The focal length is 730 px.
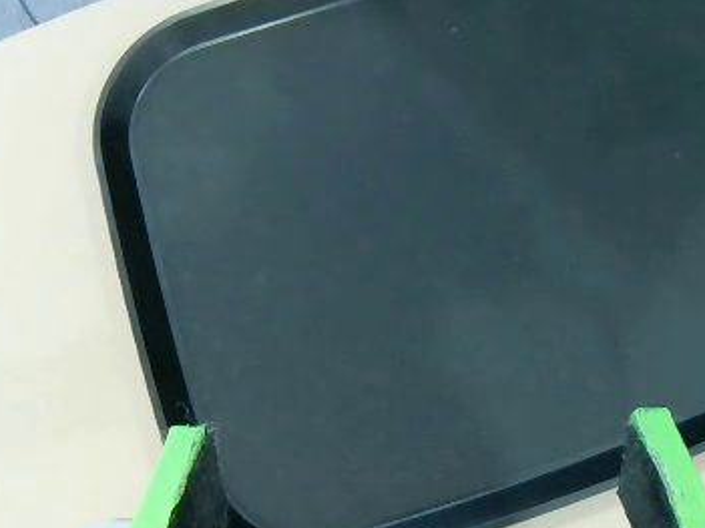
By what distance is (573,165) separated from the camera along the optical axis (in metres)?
0.314

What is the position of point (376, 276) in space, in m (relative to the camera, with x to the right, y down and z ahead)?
(0.010, 0.005, 0.313)

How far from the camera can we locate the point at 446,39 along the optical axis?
0.328 metres

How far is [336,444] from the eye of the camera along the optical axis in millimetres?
303

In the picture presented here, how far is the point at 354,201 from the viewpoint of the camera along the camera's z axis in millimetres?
319

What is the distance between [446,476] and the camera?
0.976ft

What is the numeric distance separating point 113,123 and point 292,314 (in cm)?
12.4

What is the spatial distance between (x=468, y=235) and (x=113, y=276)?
16.3 centimetres

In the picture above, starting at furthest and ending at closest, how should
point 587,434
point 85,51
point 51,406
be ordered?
point 85,51 > point 51,406 > point 587,434

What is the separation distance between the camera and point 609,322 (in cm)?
30.2

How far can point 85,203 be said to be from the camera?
33.2cm

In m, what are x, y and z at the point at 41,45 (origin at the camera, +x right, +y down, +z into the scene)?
(-0.166, -0.113, 0.348)

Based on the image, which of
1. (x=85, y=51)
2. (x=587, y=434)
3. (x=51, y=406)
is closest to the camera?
(x=587, y=434)

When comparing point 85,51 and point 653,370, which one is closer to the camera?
point 653,370

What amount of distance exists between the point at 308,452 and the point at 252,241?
0.095 meters

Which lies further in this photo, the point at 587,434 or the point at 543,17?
the point at 543,17

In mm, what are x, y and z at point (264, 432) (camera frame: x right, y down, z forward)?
(-39, 72, 306)

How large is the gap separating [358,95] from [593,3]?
125mm

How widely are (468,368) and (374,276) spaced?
0.057 m

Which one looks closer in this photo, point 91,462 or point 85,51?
point 91,462

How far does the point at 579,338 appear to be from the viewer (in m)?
0.302

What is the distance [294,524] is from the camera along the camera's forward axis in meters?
0.299

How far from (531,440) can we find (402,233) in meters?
0.105
